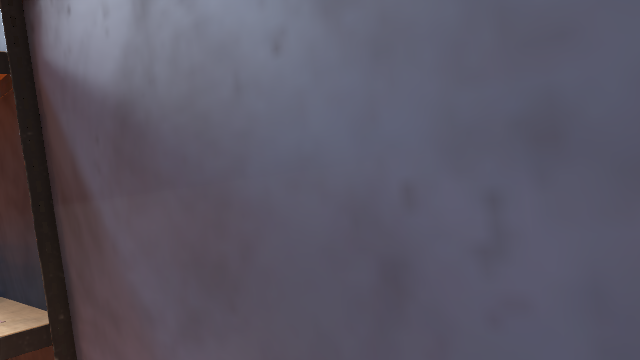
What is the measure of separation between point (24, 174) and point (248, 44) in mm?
829

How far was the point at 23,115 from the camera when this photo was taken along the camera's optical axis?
1.00 meters

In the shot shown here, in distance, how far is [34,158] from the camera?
1007 mm

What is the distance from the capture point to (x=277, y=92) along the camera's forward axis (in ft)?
1.67

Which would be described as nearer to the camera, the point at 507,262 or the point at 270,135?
the point at 507,262

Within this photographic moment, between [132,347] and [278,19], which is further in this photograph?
[132,347]

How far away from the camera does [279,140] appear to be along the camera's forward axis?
0.52 metres

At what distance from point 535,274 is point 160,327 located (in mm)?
559

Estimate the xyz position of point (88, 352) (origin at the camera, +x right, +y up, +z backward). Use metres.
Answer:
(-0.414, -0.308, -0.984)

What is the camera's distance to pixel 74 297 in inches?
39.55

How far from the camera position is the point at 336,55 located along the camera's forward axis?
17.67 inches

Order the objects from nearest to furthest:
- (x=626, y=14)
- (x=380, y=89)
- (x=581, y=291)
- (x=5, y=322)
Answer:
1. (x=626, y=14)
2. (x=581, y=291)
3. (x=380, y=89)
4. (x=5, y=322)

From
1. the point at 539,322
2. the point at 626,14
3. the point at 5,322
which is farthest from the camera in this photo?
the point at 5,322

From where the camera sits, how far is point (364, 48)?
0.43 metres

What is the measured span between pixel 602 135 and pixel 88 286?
0.87m

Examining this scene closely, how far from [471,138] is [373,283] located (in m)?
0.15

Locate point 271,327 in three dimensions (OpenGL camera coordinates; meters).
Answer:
(-0.049, -0.151, -0.562)

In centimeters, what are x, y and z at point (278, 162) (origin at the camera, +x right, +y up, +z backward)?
(-3.9, 1.7, -52.1)

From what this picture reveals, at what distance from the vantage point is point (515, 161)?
0.35 m

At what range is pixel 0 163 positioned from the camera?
1.28m

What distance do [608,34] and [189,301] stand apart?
0.55 meters

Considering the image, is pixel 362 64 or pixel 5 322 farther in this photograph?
pixel 5 322

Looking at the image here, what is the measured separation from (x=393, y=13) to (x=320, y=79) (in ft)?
0.30
